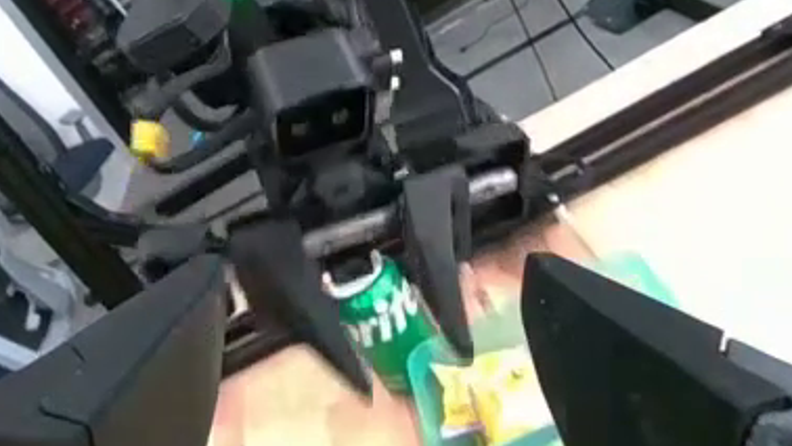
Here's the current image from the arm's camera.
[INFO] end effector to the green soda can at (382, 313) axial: 35.6 cm
